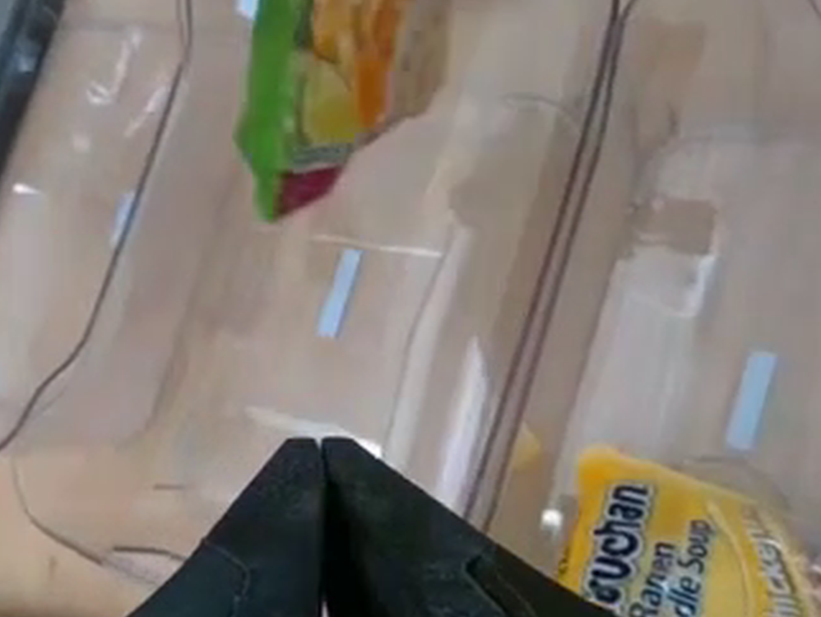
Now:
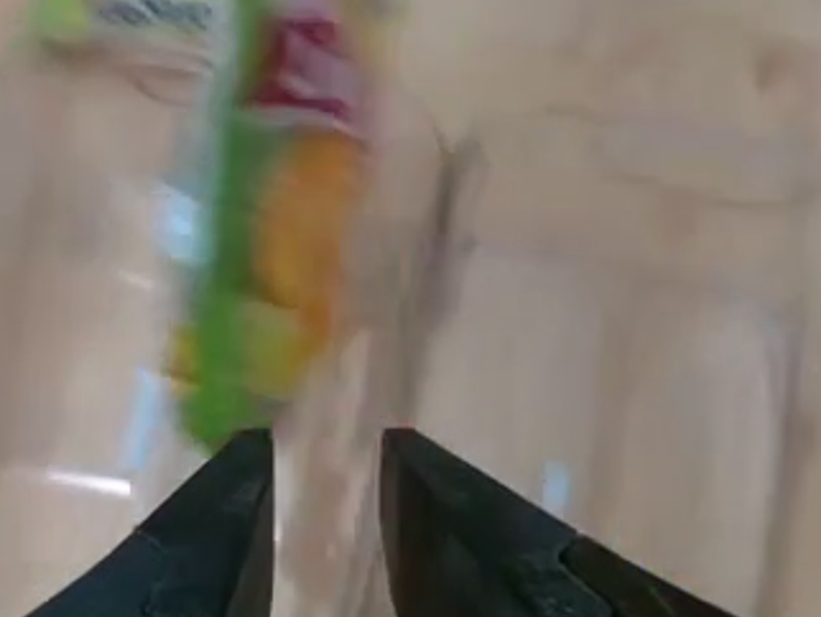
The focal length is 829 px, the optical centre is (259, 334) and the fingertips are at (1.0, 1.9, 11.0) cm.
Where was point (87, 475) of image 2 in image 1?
[287, 344]
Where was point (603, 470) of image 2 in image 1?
out of view
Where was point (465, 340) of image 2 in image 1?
[668, 225]
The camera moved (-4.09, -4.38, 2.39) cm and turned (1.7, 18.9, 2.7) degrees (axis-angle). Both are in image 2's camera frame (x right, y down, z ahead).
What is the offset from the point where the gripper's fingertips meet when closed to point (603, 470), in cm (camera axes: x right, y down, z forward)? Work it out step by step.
In image 1: out of view, so can't triangulate
Estimated depth ≈ 33.9 cm
Right of the camera = (x − centre x) × depth ÷ focal length = (603 − 259) × 33.9 ÷ 829 = 14.1 cm
Down from the camera = (y − centre y) × depth ÷ focal length = (470 − 334) × 33.9 ÷ 829 = 5.6 cm
From the fingertips = (right, down, depth) − fingertips = (14.1, 5.6, 33.9) − (1.0, 1.9, 11.0) = (13.1, 3.7, 22.9) cm
Would closing now pinch that exact spot? no
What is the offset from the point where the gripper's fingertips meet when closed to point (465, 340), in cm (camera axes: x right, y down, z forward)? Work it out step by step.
In image 1: (668, 225)
Lens distortion: small
With the camera's turn undone = (668, 225) rotated by (-1.7, -18.9, -2.7) degrees = (361, 248)
Parallax in x = 361 − 465 = -104 px
Pixels from centre = 361 − 259 = 102 px
Depth = (focal length × move right − pixels from centre × move ahead) ÷ parallax = (829 × (-4.09) − 102 × 2.39) ÷ (-104) = (-3390.61 − 243.78) ÷ (-104) = -3634.39 ÷ (-104) = 34.9 cm
Right of the camera = (x − centre x) × depth ÷ focal length = (465 − 259) × 34.9 ÷ 829 = 8.7 cm
Down from the camera = (y − centre y) × depth ÷ focal length = (340 − 334) × 34.9 ÷ 829 = 0.3 cm
From the fingertips = (right, down, depth) − fingertips = (8.7, 0.3, 34.9) − (1.0, 1.9, 11.0) = (7.7, -1.6, 23.9) cm
Would closing now pinch that exact spot? no
